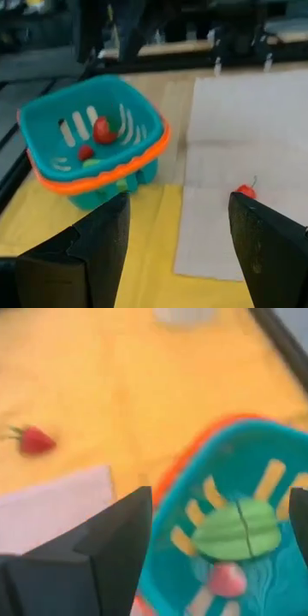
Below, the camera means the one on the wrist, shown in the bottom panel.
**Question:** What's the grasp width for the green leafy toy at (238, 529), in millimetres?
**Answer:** 51 mm

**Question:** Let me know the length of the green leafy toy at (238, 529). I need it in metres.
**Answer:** 0.08 m

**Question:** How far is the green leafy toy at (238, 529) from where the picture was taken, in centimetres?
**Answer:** 24 cm

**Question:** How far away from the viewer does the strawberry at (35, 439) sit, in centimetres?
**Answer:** 31 cm

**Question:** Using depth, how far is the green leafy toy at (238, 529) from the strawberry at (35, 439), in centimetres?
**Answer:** 24 cm

